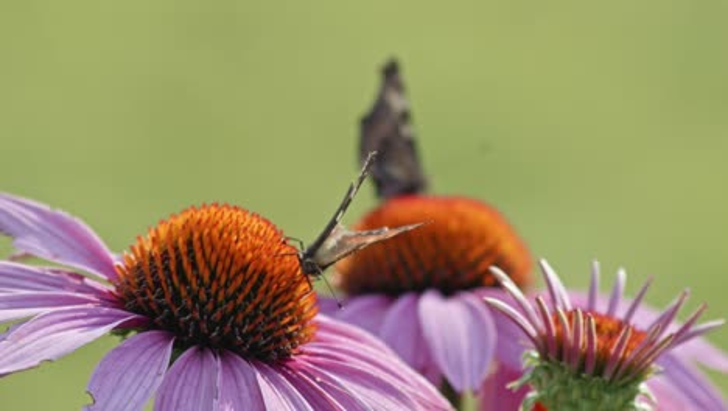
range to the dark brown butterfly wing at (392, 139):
46 centimeters.
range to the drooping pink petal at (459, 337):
38 centimeters.
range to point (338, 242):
32 centimeters.
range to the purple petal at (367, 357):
33 centimeters.
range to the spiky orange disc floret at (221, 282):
32 centimeters.
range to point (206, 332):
32 centimeters.
